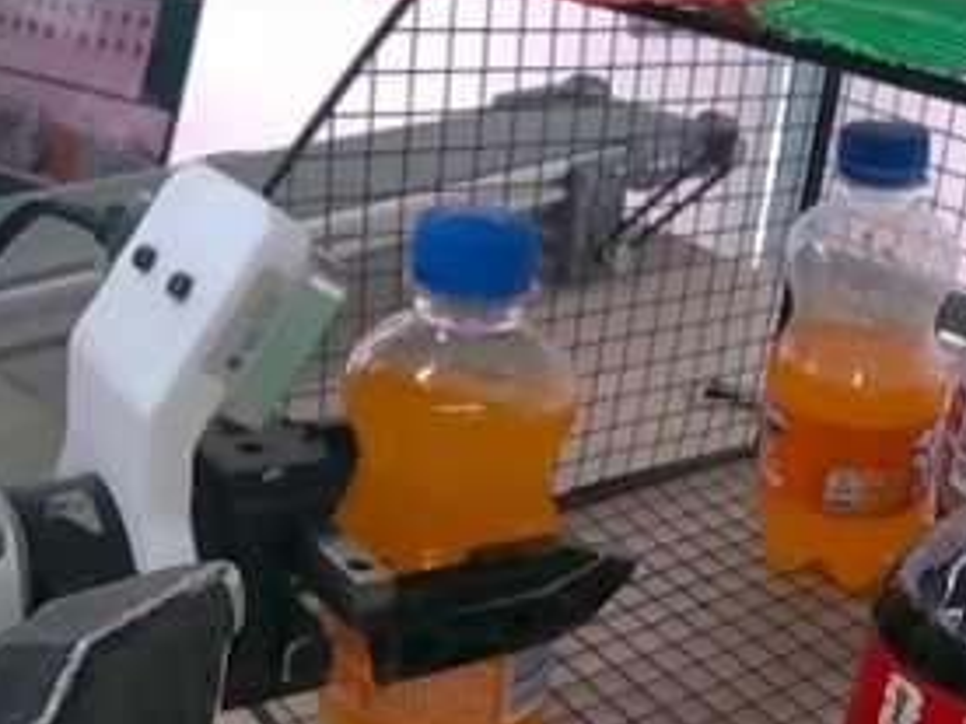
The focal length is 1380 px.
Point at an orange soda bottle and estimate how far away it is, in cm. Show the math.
Pixel: (859, 368)
Opposite edges: (835, 580), (885, 125)
Apparent size = √((885 - 835)² + (580 - 125)²) = 458 px
True size ≈ 15.1 cm
Distance = focal length · true size / apparent size = 1380 · 15.1 / 458 = 45.5 cm
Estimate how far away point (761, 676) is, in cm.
43.1
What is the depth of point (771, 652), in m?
0.442
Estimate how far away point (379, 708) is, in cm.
34.9
